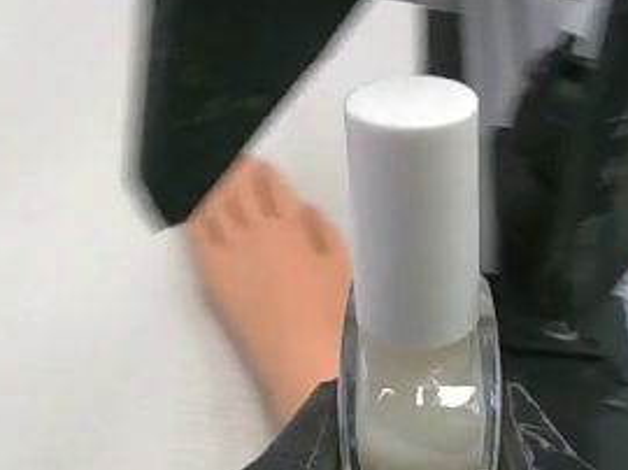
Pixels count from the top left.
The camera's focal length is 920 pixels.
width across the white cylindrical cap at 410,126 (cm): 1.5
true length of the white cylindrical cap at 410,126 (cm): 3.4
